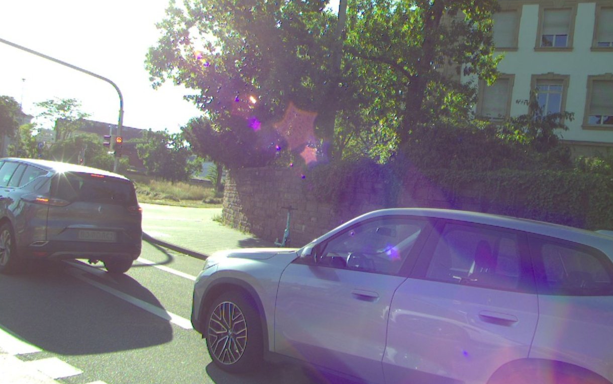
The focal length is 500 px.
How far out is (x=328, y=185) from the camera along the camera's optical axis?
13.7m

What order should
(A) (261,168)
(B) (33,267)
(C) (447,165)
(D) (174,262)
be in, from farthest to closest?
(A) (261,168), (C) (447,165), (D) (174,262), (B) (33,267)

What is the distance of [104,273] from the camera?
8.44 meters

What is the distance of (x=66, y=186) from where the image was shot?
714 centimetres

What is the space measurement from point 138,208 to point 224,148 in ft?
39.3

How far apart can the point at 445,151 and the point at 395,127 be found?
905 cm

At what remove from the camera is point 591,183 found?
8.92m

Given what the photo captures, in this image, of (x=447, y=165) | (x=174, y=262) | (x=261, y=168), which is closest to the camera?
(x=174, y=262)

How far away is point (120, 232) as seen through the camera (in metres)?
7.68

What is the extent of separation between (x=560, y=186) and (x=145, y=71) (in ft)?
39.5

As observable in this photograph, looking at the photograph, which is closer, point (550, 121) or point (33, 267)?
point (33, 267)

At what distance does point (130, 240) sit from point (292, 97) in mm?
9724

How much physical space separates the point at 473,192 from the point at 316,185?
492cm

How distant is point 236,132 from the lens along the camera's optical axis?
763 inches

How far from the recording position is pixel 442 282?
3.37 m

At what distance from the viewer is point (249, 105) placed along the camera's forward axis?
20.8 m

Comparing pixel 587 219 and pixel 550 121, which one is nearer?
pixel 587 219

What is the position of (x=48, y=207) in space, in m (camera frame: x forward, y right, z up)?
(6.98, -3.54, -0.21)

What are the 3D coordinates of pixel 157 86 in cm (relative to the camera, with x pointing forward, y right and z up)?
(1545, -454, 307)

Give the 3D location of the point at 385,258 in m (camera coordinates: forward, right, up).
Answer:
(5.23, 0.84, -0.68)

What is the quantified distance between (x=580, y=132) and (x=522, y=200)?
71.2ft

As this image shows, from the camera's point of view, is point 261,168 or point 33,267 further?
point 261,168

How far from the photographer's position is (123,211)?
303 inches
